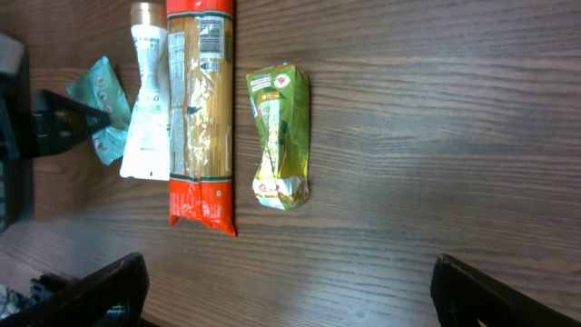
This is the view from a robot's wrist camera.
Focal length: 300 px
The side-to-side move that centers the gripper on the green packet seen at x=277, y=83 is 1 centimeter to the left.
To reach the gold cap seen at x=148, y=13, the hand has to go left.
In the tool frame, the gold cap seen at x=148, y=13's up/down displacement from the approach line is 9 centimeters up.
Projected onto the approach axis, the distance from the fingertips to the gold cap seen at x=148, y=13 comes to 31 centimeters.
